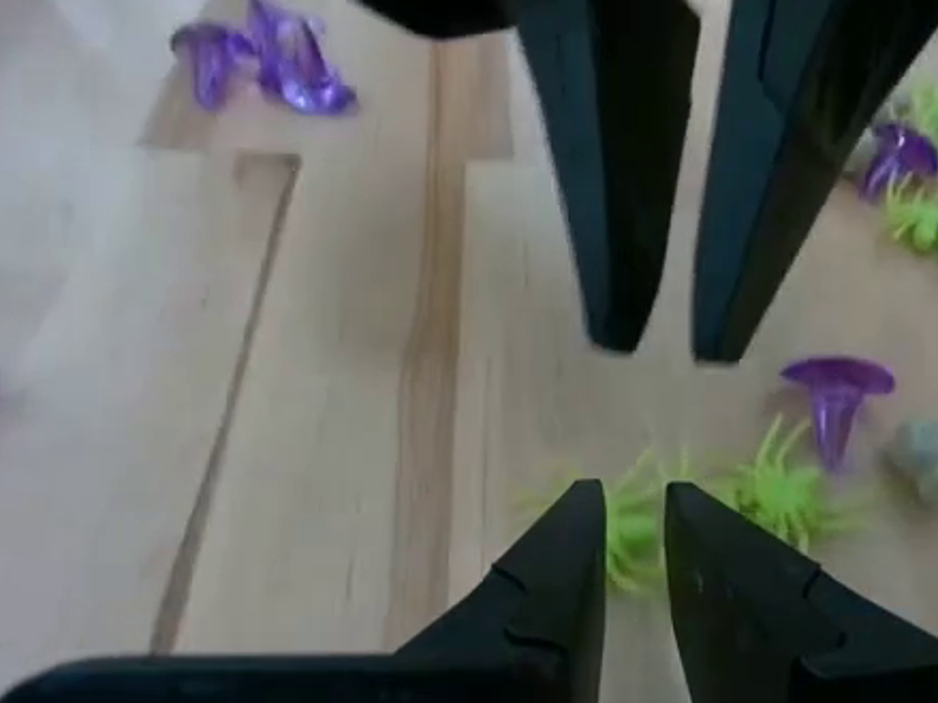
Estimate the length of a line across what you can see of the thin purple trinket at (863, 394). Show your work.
Actual span ≈ 1.8 cm
Edges: (813, 417), (893, 382)
Apparent span = √((893 - 813)² + (417 - 382)²) = 87 px
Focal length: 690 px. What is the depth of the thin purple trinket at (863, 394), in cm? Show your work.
Distance from the camera = focal length · actual span / apparent span = 690 · 1.8 / 87 = 14.3 cm
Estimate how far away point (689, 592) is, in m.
0.09
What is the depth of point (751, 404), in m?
0.15
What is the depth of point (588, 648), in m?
0.07
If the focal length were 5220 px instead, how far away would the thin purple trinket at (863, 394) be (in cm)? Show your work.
Distance from the camera = focal length · actual span / apparent span = 5220 · 1.8 / 87 = 108.0 cm
